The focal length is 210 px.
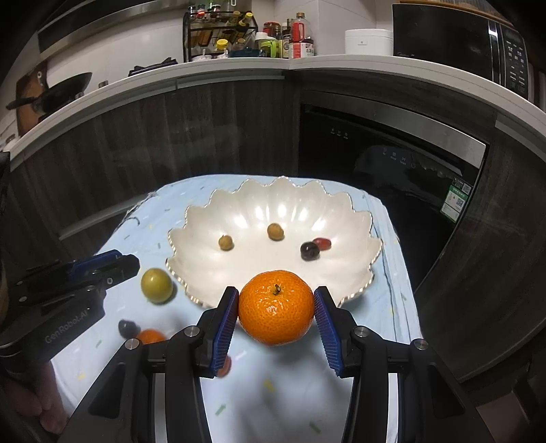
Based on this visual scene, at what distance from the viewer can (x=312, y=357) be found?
0.663 feet

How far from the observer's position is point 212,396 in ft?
0.54

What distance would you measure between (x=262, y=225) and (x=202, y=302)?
212 millimetres

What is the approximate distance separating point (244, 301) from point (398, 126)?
469mm

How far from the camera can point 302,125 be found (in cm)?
67.0

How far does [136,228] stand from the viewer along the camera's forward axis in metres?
0.38

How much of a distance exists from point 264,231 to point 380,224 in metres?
0.22

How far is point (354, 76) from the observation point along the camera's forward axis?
39.5 centimetres

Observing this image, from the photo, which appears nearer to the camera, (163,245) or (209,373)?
(209,373)

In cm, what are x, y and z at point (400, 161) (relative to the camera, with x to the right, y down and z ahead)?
(28.4, -16.7, 39.7)

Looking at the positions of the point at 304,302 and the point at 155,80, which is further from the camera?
the point at 155,80

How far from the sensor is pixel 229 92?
53.9cm

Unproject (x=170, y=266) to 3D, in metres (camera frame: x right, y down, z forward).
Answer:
(-0.121, 0.037, 0.220)

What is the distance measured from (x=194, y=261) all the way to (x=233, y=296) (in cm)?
20.1

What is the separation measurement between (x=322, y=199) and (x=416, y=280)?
1.146 feet

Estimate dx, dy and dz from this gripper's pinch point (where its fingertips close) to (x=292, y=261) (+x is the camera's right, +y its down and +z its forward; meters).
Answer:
(0.024, 0.004, 0.179)

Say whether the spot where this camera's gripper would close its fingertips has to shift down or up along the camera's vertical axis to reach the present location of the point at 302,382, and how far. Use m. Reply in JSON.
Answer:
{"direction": "down", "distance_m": 0.119}

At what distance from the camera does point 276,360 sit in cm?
20.2

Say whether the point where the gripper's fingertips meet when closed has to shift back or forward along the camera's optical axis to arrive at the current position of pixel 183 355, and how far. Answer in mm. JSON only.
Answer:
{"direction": "back", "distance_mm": 71}

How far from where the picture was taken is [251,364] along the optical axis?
198 mm

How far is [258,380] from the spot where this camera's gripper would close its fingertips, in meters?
0.13

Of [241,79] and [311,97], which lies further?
[311,97]

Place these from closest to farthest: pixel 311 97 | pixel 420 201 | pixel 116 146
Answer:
pixel 420 201, pixel 116 146, pixel 311 97

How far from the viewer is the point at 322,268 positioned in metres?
0.29

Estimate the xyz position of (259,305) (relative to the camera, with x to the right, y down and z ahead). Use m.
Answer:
(-0.008, 0.036, 0.103)

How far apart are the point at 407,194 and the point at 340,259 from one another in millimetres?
272

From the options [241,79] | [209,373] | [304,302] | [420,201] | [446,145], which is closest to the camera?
[209,373]
